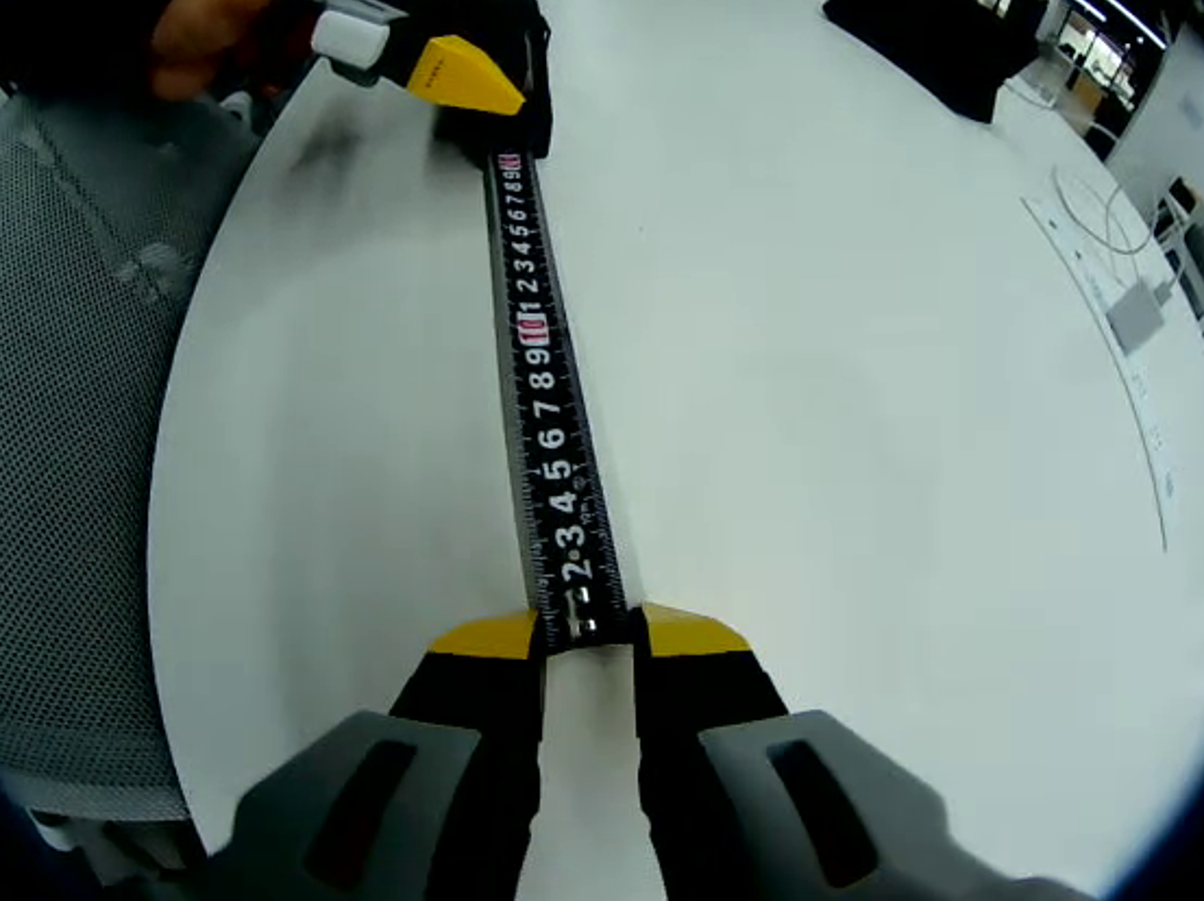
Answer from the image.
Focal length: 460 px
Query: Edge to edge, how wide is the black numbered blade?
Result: The physical width of the black numbered blade comes out to 2.3cm.
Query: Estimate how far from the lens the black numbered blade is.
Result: Looking through the camera, the black numbered blade is about 12.4cm away.
